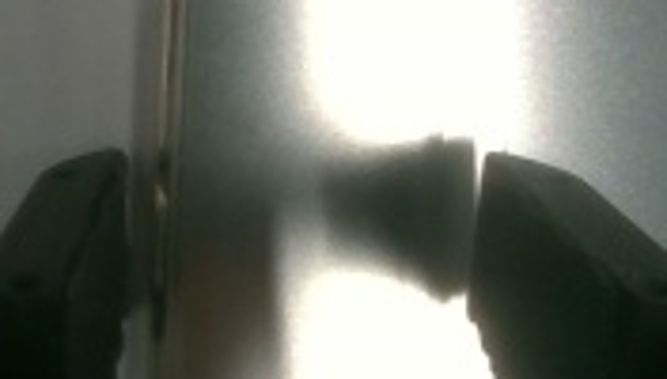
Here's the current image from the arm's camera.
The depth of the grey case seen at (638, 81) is 5 in.
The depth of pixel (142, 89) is 4 in.
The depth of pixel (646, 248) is 3 in.
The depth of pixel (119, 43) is 4 in.
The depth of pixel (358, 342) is 5 in.
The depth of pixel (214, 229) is 4 in.
